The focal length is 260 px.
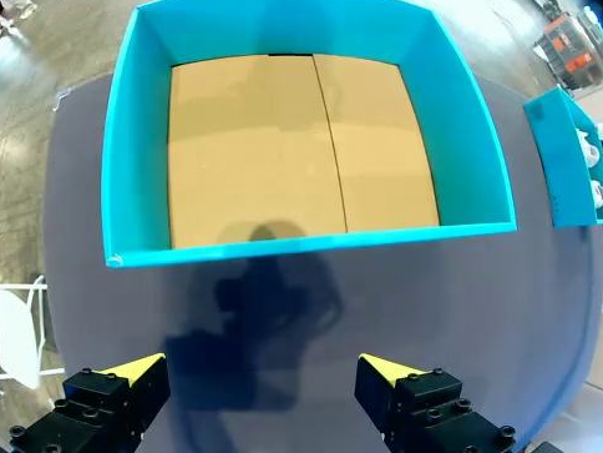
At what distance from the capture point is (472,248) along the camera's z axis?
353 mm

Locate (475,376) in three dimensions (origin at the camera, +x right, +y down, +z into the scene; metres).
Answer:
(0.321, 0.243, 0.335)

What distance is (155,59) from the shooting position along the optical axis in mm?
241

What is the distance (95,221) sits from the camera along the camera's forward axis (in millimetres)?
276

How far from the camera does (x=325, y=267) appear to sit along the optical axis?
0.314m

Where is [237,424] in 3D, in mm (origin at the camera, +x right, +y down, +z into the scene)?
(-79, 266, 274)

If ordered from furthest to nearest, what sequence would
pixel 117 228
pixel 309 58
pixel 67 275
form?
pixel 309 58 > pixel 67 275 > pixel 117 228

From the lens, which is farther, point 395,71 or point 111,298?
point 395,71

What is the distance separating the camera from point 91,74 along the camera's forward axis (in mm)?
1034

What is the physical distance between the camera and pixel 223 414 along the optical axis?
274 mm

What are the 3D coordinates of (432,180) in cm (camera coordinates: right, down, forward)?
(19.4, -7.1, 35.0)

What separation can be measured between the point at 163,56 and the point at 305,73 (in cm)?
20.0

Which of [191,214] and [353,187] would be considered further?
[353,187]

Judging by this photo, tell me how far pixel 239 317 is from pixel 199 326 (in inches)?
2.02

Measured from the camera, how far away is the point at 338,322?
12.17 inches

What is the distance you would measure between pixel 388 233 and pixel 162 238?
0.226 metres

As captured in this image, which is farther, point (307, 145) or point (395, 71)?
point (395, 71)

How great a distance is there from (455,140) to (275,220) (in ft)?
0.831

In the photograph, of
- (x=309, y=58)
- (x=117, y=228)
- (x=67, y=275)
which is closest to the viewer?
(x=117, y=228)

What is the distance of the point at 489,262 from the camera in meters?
0.357

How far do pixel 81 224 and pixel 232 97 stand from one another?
0.893 feet

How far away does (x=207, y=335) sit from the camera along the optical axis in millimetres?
284

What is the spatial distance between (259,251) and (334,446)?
338mm
